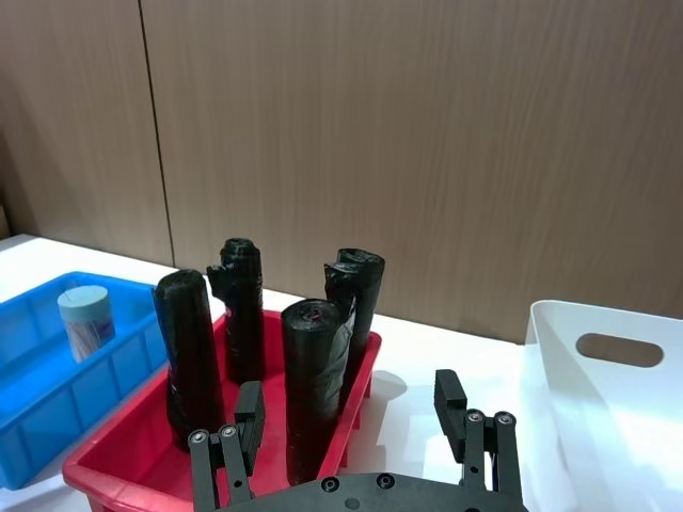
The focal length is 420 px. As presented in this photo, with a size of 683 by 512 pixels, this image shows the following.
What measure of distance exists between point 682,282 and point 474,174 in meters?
0.26

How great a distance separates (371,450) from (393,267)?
26.2 centimetres

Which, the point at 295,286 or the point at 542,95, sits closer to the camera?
the point at 542,95

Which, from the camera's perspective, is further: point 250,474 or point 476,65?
point 476,65

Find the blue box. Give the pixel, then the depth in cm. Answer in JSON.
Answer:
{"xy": [48, 416], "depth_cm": 34.9}

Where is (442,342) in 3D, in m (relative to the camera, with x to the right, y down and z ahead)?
(0.137, 0.115, 0.560)

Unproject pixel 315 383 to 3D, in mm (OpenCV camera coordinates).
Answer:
(-17, 90, 299)

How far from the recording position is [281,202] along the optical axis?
0.62m

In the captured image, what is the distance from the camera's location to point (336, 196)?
1.909 ft

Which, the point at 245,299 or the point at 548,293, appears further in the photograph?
the point at 548,293

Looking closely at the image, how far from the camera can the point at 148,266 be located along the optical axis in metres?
0.74

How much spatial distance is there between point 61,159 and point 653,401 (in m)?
0.94

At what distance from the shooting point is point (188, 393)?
1.156 ft

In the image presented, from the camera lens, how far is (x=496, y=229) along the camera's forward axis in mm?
520

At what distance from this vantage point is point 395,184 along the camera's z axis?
1.791 feet

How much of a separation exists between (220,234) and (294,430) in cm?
42.2

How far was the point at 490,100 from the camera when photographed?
0.47m

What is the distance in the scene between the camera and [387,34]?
48.5 cm
